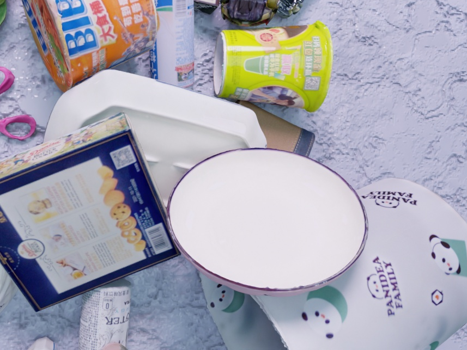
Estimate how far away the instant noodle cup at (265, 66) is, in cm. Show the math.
Edge pixels: (213, 66), (332, 66)
Real size ≈ 14.4 cm
Size in pixels = 332 − 213 = 119 px
Focal length ≈ 500 px
Distance = focal length × real size ÷ size in pixels = 500 × 14.4 ÷ 119 = 60.5 cm
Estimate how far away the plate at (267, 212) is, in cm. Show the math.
Edge pixels: (167, 219), (366, 219)
Real size ≈ 20.0 cm
Size in pixels = 366 − 167 = 199 px
Distance = focal length × real size ÷ size in pixels = 500 × 20.0 ÷ 199 = 50.3 cm
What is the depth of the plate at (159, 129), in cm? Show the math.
Edge pixels: (71, 88), (264, 147)
Real size ≈ 22.9 cm
Size in pixels = √((264 − 71)² + (147 − 88)²) = 202 px
Distance = focal length × real size ÷ size in pixels = 500 × 22.9 ÷ 202 = 56.7 cm
